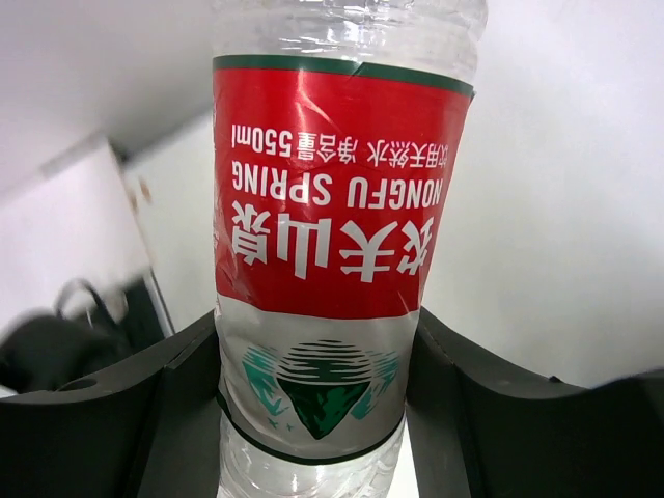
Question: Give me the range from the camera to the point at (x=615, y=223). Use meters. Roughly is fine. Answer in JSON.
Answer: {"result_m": 0.37}

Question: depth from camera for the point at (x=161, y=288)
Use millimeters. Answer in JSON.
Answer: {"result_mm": 447}

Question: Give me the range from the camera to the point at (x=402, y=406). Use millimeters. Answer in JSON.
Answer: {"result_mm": 112}

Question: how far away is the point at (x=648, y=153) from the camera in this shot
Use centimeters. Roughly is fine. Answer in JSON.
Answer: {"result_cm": 37}

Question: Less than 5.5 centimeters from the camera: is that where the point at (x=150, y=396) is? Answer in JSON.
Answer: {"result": false}

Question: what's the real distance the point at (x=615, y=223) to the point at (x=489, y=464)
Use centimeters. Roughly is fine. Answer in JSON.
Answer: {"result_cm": 38}

